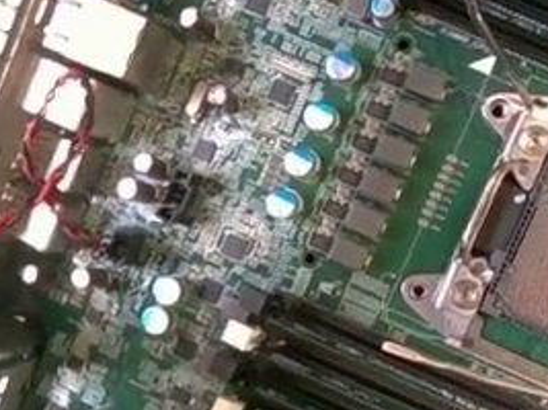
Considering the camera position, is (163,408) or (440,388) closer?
(440,388)

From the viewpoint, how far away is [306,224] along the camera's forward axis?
0.236 m

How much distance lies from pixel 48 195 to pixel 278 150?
64 millimetres

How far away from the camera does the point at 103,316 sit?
0.249m

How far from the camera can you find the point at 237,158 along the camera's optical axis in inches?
9.52

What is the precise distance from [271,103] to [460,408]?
103mm

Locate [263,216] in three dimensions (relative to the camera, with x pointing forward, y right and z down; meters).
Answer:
(0.239, -0.002, 0.004)

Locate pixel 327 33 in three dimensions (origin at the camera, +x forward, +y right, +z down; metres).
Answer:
(0.238, 0.016, -0.049)

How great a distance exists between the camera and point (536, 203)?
21.9cm

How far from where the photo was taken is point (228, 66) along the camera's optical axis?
24.4cm

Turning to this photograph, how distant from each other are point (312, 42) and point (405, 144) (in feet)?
0.135

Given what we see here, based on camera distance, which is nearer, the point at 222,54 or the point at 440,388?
the point at 440,388

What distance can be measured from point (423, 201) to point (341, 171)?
2.5 cm

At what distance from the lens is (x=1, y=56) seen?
0.710 ft

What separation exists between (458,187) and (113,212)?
0.102 meters

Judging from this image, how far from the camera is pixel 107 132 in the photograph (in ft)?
0.788

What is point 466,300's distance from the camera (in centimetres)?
21.9

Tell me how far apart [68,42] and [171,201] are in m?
0.049

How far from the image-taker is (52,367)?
0.253 meters

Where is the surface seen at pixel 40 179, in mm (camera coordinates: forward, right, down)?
(238, -64, -6)
